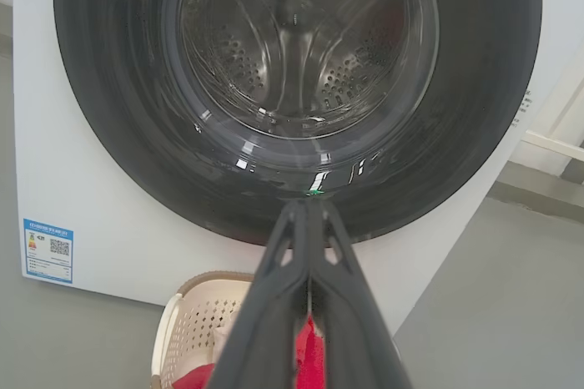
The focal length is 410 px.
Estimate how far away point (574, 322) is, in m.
1.013
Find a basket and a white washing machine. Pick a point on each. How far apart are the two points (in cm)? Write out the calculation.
Basket: pixel (205, 300), depth ≈ 58.6 cm
White washing machine: pixel (305, 17), depth ≈ 46.7 cm
Difference in the image plane ≈ 39.3 cm
Depth difference = 58.6 − 46.7 = 11.9 cm
Straight-line distance = √(difference in the image plane² + depth difference²) = √(39.3² + 11.9²) = 41.1 cm
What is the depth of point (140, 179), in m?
0.487
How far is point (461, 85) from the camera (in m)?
0.441
